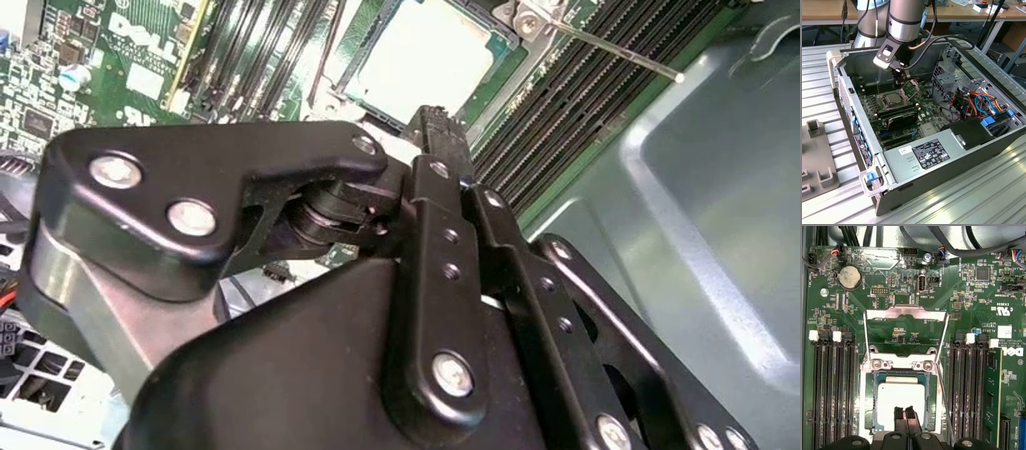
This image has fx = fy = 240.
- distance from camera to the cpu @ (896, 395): 214 mm.
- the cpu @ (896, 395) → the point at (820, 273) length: 133 mm.
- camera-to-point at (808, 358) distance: 214 mm.
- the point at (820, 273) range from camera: 215 mm.
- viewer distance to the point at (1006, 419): 226 mm.
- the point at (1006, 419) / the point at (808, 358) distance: 192 mm.
